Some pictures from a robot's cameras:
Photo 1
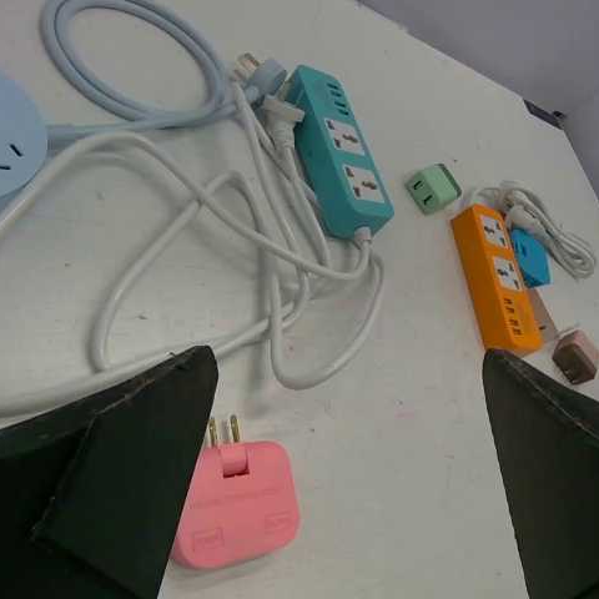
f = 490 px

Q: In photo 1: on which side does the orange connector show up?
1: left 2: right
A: 2
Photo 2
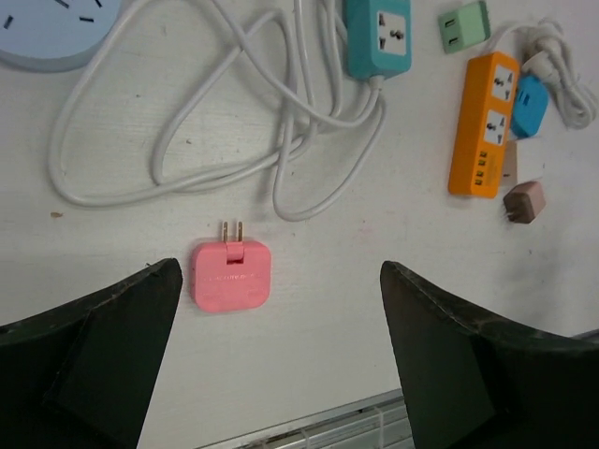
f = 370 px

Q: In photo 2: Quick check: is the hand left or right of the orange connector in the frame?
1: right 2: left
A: 2
